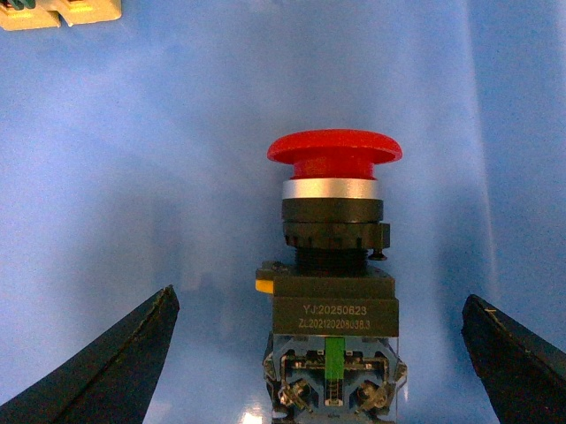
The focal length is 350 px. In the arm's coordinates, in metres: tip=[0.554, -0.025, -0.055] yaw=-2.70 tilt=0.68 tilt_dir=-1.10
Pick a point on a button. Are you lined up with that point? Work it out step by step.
Button: pixel (336, 155)
Where the gripper would land if lowered straight down: (313, 291)
Offset right in the image ~ 0.003 m
Offset up in the image ~ 0.035 m
Image right, in the arm's axes = (cos(yaw), sin(yaw)) = (cos(-2.70), sin(-2.70)) = (-0.904, -0.427)
Image up, in the arm's axes = (-sin(yaw), cos(yaw)) = (0.427, -0.904)
Move = offset right * image right + offset up * image up = 0.003 * (-0.904, -0.427) + 0.035 * (0.427, -0.904) = (0.012, -0.033) m
New position = tip + move = (0.554, -0.025) + (0.012, -0.033) = (0.566, -0.058) m
Length of the move = sqrt(0.012**2 + (-0.033)**2) = 0.035 m
Lined up (within 0.02 m)? 0.035 >= 0.02, so no
